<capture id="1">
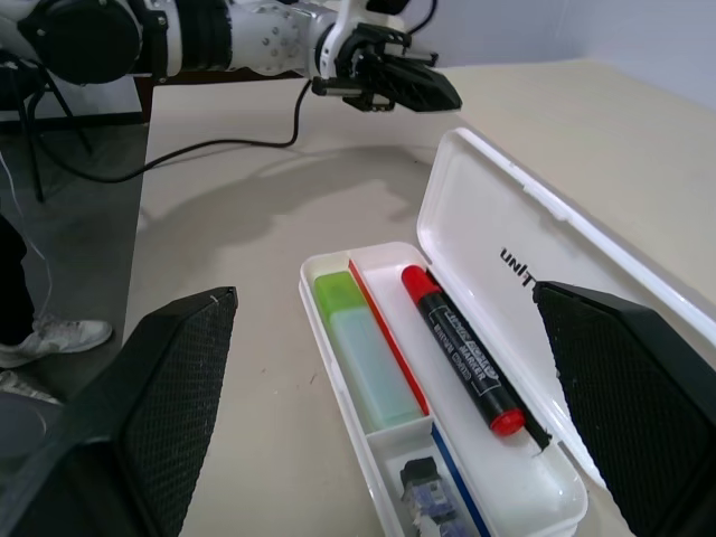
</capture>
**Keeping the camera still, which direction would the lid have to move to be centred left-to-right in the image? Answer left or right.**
Left

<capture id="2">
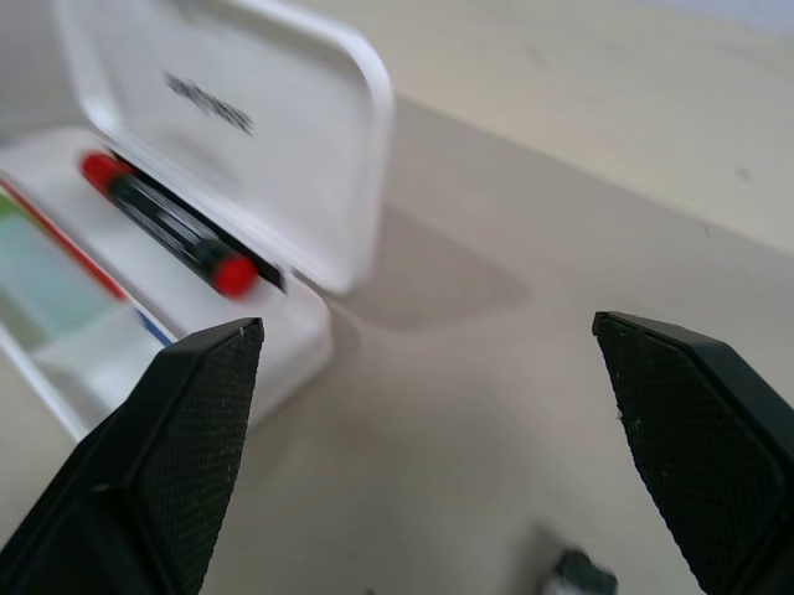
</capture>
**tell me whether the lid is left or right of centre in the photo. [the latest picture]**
Left

